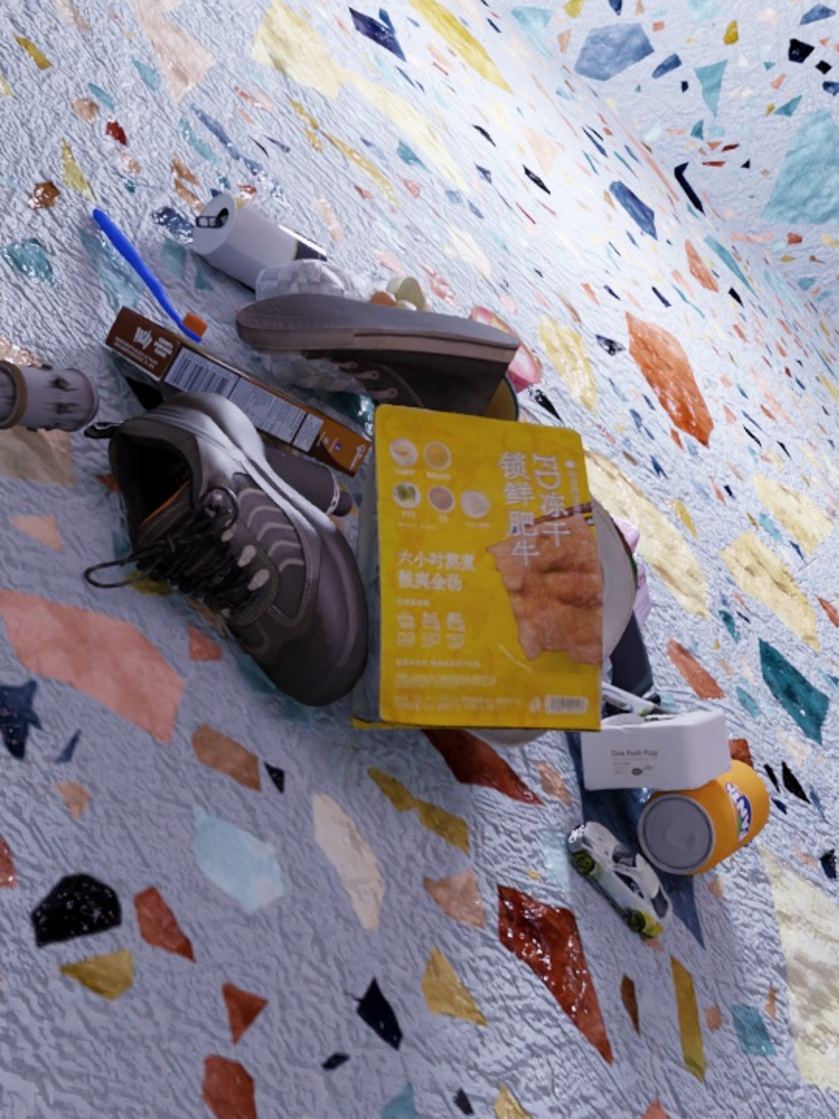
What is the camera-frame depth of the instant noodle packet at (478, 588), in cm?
98.7
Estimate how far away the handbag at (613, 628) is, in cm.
107.3
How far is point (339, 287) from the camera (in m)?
1.186
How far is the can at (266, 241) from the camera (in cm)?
126.7
